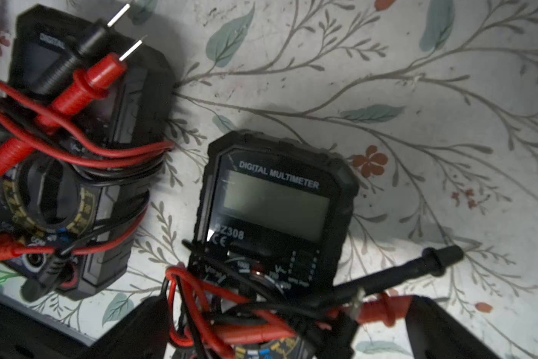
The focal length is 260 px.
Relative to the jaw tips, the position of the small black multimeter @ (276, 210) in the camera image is higher.
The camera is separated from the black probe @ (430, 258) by 11.9cm.
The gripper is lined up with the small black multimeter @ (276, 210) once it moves 0.7cm left and 2.3cm up.
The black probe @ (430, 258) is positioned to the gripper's right.
